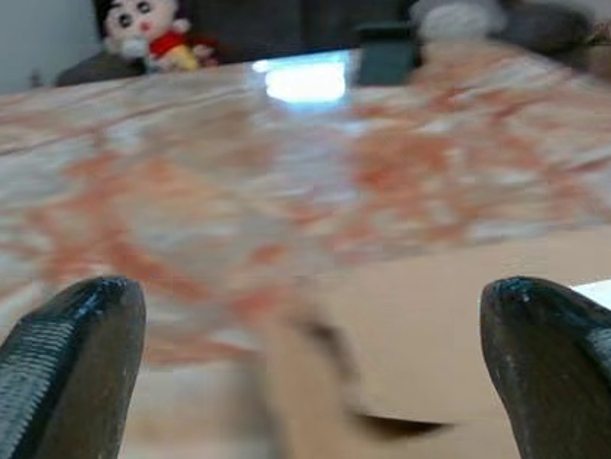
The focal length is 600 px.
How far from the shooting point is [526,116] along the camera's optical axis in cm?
55.4

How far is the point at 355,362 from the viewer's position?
0.24m

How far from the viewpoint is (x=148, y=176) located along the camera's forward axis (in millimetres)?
501

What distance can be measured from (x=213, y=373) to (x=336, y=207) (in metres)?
0.18

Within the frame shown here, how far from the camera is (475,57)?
0.80m

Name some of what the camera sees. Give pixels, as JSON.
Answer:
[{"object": "cardboard", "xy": [421, 343]}]

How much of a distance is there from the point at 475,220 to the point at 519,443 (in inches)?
11.68

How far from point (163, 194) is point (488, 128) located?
286 mm

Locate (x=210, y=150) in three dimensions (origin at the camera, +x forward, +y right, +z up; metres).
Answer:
(0.547, -0.088, 0.073)

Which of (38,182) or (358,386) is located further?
(38,182)

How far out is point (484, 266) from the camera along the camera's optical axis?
0.30m

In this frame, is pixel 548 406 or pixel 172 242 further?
pixel 172 242

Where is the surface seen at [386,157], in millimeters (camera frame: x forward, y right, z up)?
(491, 65, 58)

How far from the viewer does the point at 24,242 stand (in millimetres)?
405

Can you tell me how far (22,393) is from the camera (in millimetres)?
60

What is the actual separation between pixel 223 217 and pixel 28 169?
0.825 ft

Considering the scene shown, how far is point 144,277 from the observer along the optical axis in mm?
346

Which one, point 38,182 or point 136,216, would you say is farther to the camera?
point 38,182
